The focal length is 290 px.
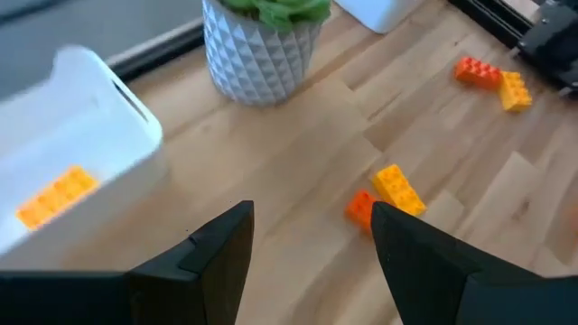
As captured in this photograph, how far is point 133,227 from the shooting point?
29.1cm

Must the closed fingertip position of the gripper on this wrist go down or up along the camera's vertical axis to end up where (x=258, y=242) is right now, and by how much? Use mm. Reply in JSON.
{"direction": "down", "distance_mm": 62}

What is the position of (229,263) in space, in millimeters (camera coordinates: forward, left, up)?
(77, 16, -26)

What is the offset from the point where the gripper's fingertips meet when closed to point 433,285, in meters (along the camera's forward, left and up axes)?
(-0.041, -0.024, -0.010)

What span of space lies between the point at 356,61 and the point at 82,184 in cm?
38.5

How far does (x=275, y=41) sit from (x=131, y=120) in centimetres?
18.8

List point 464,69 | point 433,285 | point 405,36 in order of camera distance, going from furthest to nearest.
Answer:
point 405,36
point 464,69
point 433,285

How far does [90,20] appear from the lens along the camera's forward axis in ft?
4.779

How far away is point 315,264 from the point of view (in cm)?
31.0

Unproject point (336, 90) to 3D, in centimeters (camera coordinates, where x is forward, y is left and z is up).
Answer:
(41.4, -6.4, 10.5)

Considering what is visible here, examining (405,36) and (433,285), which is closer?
(433,285)

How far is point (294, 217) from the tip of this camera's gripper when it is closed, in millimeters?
221

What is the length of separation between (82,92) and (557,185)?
62.8 cm

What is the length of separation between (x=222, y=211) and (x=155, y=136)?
10.5 cm

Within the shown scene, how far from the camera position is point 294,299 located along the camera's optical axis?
292 mm

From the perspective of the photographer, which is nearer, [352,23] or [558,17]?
[352,23]

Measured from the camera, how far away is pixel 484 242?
359 millimetres

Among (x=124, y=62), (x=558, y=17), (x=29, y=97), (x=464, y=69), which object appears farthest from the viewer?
(x=558, y=17)

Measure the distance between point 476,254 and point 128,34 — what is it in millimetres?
1773

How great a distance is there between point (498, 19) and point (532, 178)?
32.0 centimetres

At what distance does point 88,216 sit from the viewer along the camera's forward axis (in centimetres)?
24.8

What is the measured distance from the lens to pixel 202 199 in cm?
31.6

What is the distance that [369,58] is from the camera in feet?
1.492

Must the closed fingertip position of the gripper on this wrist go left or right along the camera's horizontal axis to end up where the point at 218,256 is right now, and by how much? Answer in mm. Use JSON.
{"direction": "left", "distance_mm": 27}

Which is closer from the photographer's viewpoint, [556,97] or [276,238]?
[276,238]

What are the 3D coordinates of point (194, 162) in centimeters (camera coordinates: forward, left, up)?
(33.2, 10.9, 0.4)

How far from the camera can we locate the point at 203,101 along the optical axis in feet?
1.202
